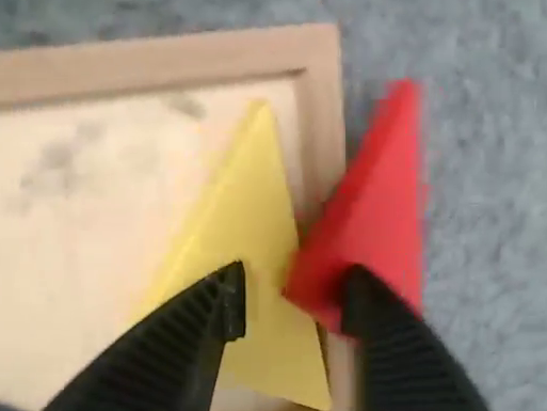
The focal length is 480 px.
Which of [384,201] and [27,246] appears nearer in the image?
[27,246]

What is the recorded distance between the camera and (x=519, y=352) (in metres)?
0.191

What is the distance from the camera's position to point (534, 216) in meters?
0.176

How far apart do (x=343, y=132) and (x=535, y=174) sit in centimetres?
8.7

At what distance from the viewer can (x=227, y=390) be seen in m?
0.141

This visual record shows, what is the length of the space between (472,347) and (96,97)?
0.510 ft

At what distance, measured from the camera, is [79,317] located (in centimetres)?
11.8

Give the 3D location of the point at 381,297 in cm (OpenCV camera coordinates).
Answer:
(2.5, 2.1, 11.1)

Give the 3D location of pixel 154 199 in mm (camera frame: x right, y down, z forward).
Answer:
(-29, -2, 118)

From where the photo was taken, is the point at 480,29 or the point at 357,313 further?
the point at 480,29

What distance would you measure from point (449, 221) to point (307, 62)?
0.257 feet

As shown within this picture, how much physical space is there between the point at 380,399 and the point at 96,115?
83 millimetres

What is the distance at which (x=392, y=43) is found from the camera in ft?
0.454

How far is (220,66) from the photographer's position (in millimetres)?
110

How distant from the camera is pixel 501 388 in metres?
0.192

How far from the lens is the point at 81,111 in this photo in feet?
0.350

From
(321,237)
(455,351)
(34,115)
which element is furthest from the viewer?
(455,351)

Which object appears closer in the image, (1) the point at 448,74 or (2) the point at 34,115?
(2) the point at 34,115

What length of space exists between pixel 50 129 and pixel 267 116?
0.162 feet

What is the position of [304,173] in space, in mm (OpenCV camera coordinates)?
(8, -9, 132)

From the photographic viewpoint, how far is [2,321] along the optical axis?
112 mm

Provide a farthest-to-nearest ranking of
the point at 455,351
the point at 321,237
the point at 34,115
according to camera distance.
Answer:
1. the point at 455,351
2. the point at 321,237
3. the point at 34,115

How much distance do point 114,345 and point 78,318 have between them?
3.0cm
